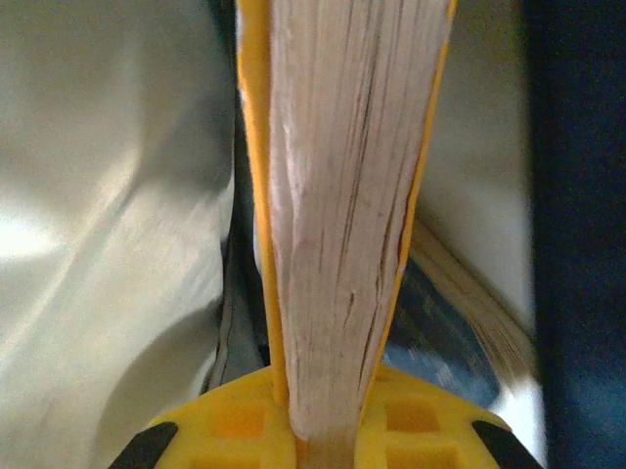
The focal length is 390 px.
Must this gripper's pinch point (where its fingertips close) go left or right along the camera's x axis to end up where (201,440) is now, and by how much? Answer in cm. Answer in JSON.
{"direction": "left", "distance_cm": 1.9}

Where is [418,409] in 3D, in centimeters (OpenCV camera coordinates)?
(1.8, 3.0, 6.7)

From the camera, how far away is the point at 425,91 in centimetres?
5.0

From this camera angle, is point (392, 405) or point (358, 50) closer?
point (358, 50)

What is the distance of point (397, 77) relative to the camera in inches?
1.91

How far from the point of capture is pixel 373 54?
0.05 m

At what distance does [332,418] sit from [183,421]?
25 mm

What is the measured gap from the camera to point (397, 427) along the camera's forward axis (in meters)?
0.07

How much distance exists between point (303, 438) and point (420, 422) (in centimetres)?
2.0

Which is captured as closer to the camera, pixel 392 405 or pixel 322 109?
pixel 322 109

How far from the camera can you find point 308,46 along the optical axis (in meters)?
0.05

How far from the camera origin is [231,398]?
7.1 centimetres

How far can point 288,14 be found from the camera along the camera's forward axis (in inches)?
1.78

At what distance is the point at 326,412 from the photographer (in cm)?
6.2

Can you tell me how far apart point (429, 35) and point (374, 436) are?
57 mm

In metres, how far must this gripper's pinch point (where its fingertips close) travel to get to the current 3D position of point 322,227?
0.05

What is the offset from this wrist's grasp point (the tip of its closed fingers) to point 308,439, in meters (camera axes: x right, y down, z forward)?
(-0.003, -0.003, -0.033)

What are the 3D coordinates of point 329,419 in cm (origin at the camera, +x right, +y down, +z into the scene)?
(0.3, 3.0, 6.4)

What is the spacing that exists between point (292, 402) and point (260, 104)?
1.81 inches

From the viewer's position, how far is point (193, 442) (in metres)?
0.06

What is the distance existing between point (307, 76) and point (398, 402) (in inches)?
2.22

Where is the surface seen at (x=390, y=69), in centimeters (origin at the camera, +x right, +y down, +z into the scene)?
(1.0, -2.1, 4.8)
